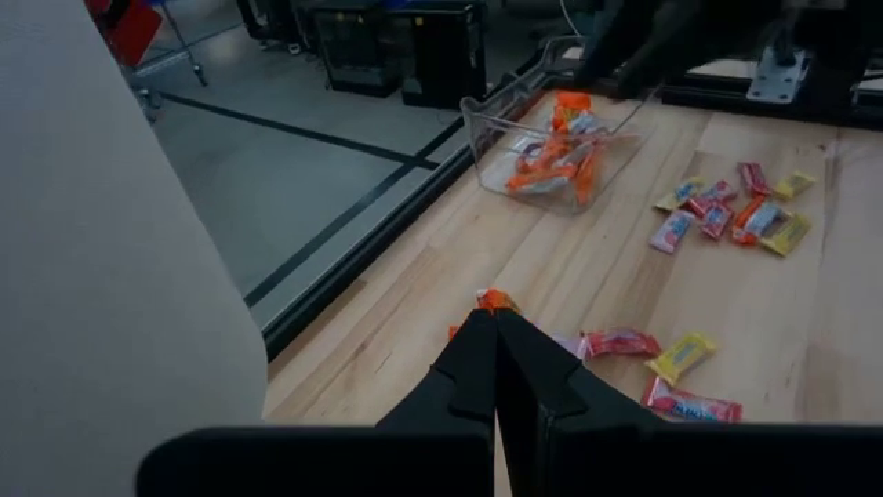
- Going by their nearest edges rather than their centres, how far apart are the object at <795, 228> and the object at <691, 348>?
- 13.3 centimetres
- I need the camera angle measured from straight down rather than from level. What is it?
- 48 degrees
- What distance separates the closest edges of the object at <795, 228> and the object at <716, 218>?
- 3.2 centimetres
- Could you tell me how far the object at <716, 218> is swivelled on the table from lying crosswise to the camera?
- 49 degrees
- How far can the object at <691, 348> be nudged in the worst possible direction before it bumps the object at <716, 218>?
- 12.4 centimetres
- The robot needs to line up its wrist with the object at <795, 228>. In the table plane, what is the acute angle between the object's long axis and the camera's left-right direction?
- 33 degrees
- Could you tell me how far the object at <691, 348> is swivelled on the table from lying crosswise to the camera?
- 32 degrees
